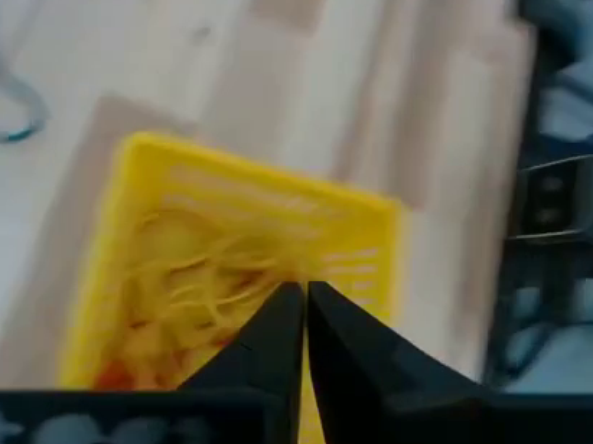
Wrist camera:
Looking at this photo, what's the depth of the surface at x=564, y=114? The camera is separated from the surface at x=564, y=114 by 31.1 centimetres.
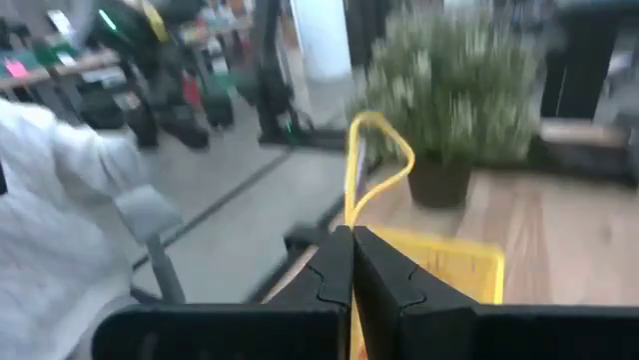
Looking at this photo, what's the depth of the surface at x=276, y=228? The camera is separated from the surface at x=276, y=228 by 177.6 centimetres.
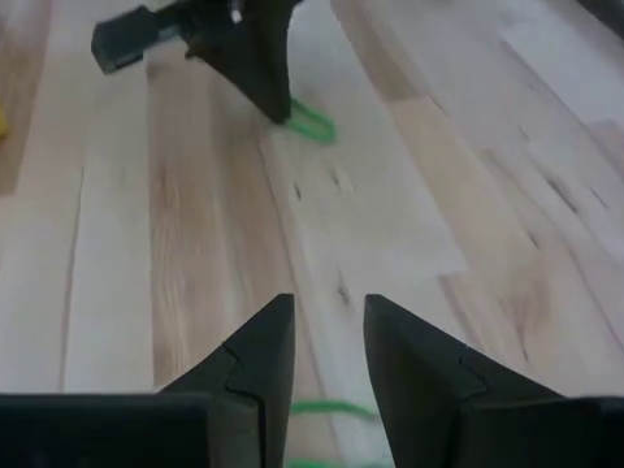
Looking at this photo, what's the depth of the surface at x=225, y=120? The camera is separated from the surface at x=225, y=120 by 30.8 centimetres.
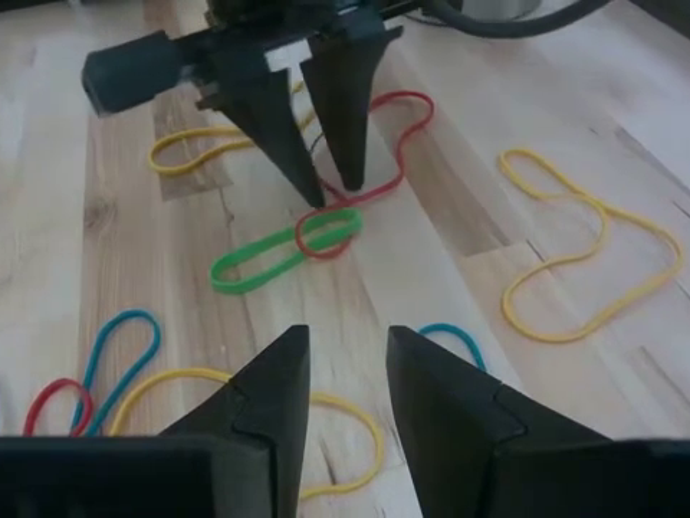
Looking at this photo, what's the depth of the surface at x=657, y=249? The camera is separated from the surface at x=657, y=249 by 22.7 centimetres.
